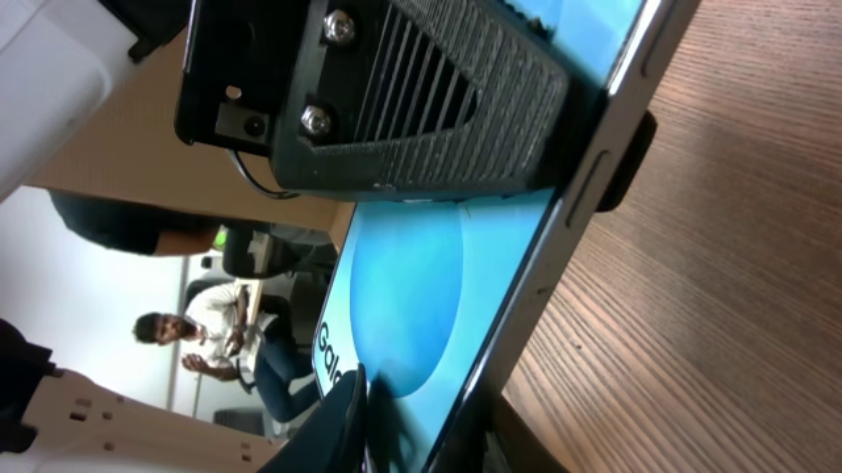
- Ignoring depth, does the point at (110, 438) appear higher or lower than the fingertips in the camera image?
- lower
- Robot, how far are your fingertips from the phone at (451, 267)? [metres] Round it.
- 0.03 m
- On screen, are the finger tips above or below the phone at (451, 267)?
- below
